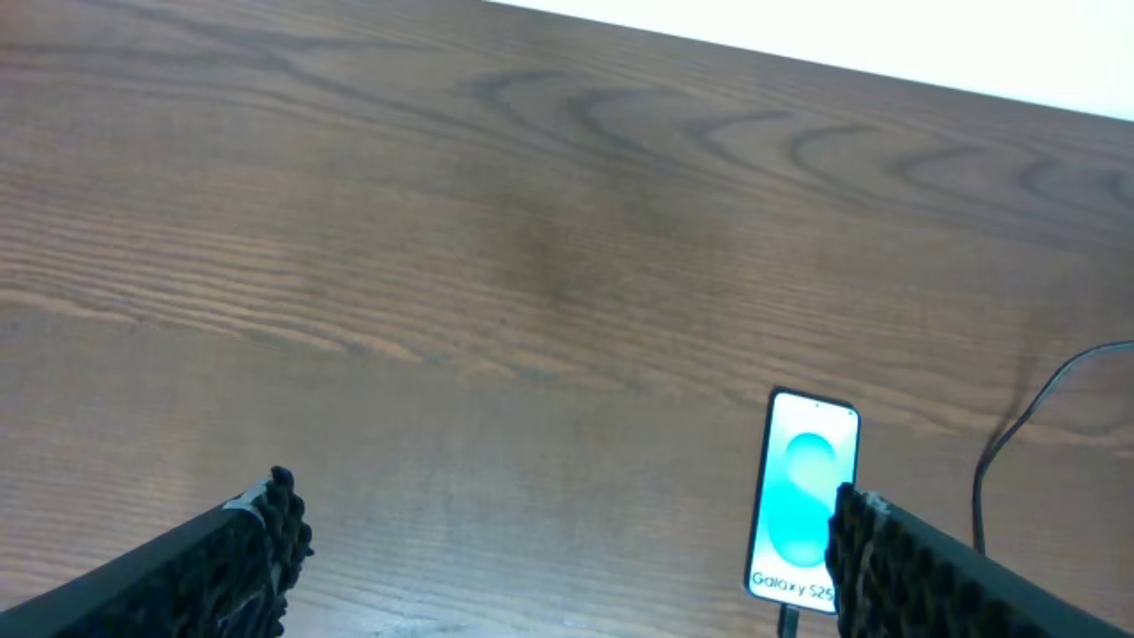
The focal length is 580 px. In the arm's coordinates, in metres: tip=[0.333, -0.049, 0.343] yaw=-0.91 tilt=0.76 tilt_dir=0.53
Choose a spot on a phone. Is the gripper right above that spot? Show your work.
Phone: pixel (808, 463)
Going straight down, the gripper lands at: (509, 501)
Error right in the image ≈ 0.233 m
Error up in the image ≈ 0.031 m
Image right, in the arm's axes = (cos(yaw), sin(yaw)) = (cos(-0.91), sin(-0.91)) = (0.614, -0.790)
Image up, in the arm's axes = (-sin(yaw), cos(yaw)) = (0.790, 0.614)
Move = error right × image right + error up × image up = 0.233 × (0.614, -0.790) + 0.031 × (0.790, 0.614) = (0.168, -0.165) m
Goal = tip + move = (0.333, -0.049) + (0.168, -0.165) = (0.501, -0.214) m
Length of the move = √(0.168² + (-0.165)²) = 0.235 m
Lined up (within 0.02 m)? 0.235 ≥ 0.02, so no
